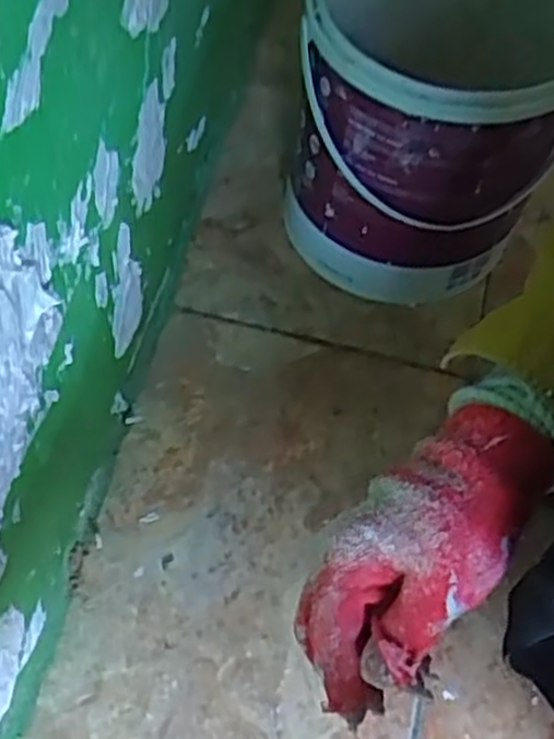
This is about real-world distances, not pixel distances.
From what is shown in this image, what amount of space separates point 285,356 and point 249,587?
18.0 centimetres

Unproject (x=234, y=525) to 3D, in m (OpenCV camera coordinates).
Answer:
(-0.028, 0.103, 0.555)

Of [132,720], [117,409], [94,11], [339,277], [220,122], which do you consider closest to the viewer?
[94,11]

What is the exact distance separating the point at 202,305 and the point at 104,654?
27.1cm

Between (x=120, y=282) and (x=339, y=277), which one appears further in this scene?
(x=339, y=277)

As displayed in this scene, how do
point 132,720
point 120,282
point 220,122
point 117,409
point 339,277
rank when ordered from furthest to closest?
point 220,122 > point 339,277 > point 117,409 > point 120,282 > point 132,720

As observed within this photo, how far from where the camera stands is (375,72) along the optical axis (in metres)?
0.503

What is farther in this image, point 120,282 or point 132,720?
point 120,282

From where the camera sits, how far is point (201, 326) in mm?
638

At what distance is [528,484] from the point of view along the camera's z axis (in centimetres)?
40.0

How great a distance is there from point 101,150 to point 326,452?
0.256m

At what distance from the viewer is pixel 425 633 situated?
1.174 feet

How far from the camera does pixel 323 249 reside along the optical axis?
644mm

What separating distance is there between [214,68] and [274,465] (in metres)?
0.322

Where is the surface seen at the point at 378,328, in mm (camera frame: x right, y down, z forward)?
(74, -30, 651)

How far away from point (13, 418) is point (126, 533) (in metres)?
0.183

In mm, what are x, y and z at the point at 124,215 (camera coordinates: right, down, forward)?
(-92, -91, 513)

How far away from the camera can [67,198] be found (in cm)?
41.2

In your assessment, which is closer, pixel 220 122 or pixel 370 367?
pixel 370 367

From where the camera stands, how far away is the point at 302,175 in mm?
628

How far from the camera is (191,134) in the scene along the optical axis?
0.648 metres

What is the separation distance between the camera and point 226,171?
0.729 m

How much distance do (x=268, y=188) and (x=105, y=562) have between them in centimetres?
34.9
